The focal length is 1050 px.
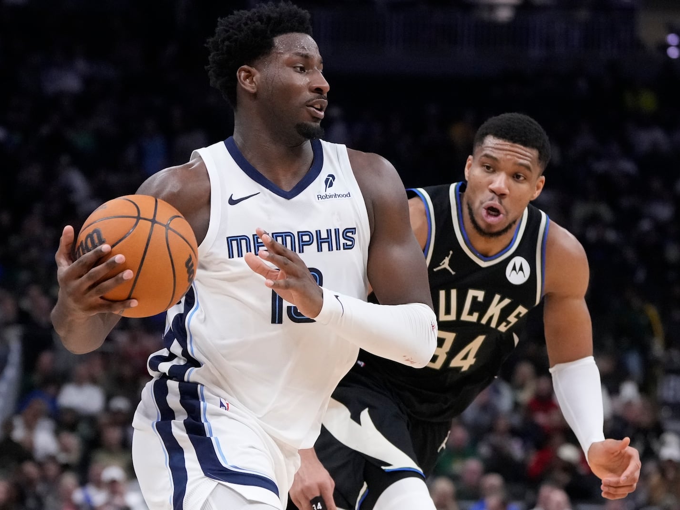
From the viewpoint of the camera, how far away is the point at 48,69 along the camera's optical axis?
17.3 metres

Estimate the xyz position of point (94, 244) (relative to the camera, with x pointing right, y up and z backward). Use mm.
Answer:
(-780, 33, -3313)

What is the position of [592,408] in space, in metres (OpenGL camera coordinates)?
(1.17, -0.71, -4.84)

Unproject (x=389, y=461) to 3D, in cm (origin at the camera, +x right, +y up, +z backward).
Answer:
(21, -89, -448)

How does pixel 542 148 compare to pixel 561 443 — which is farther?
pixel 561 443

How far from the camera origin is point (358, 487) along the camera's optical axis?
179 inches

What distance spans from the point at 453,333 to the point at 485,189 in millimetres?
696

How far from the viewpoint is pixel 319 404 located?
3.84 m

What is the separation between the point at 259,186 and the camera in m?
3.78

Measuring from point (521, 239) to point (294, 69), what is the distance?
1620mm

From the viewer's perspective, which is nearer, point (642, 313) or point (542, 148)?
point (542, 148)

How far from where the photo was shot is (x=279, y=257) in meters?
3.27

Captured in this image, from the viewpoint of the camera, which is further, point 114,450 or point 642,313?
point 642,313

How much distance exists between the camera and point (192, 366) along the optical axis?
3.70m

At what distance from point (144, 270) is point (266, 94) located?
2.95ft

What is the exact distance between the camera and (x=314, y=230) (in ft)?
12.3

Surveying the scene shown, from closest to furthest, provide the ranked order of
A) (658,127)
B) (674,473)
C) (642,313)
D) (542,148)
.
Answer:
(542,148), (674,473), (642,313), (658,127)

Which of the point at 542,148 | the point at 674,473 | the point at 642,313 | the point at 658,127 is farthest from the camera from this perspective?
the point at 658,127

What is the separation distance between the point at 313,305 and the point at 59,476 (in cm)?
764

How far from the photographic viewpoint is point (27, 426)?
35.4ft

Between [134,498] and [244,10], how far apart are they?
6.82 meters

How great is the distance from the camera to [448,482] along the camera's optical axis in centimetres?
954

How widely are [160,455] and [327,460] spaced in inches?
45.5
